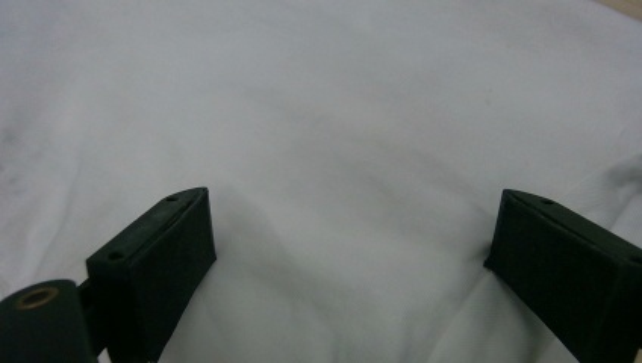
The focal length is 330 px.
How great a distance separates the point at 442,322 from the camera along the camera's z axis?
92 mm

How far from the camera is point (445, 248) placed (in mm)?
104

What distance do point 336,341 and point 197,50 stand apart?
14.9cm

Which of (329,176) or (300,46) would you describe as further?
(300,46)

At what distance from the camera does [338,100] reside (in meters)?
0.153

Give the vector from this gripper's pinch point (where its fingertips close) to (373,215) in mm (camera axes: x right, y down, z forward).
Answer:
(9, 5, 1)

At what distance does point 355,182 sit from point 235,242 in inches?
1.96

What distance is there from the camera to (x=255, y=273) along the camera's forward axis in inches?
3.94

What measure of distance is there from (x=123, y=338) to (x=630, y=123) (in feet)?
0.668

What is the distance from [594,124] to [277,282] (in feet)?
0.507

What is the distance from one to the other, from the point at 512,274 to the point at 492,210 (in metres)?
0.030

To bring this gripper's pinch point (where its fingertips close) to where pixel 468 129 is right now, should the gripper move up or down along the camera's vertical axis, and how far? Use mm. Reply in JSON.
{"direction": "up", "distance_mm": 30}

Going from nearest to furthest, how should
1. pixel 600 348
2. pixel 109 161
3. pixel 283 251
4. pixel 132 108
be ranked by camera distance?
pixel 600 348 → pixel 283 251 → pixel 109 161 → pixel 132 108

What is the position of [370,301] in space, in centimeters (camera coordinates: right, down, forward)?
(1.4, 3.4, 9.3)

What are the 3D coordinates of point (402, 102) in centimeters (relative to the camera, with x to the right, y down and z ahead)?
(3.8, -3.7, 15.2)

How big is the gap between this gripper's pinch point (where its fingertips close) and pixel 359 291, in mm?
31

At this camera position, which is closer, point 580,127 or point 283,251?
point 283,251

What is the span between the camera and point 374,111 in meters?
0.149

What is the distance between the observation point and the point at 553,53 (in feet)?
0.540

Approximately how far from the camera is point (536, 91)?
0.509 ft

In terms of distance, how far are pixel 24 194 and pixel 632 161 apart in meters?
0.240

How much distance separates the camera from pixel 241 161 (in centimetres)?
13.0

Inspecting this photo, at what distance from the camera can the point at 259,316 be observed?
93 millimetres

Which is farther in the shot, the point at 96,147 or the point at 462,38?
the point at 462,38

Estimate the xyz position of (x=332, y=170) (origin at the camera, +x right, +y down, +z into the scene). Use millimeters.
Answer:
(5, -5, 136)

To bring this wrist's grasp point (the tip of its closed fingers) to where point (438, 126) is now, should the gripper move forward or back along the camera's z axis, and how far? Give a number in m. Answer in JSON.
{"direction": "forward", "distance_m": 0.033}

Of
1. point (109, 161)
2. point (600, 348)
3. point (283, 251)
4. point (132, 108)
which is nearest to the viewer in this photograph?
point (600, 348)
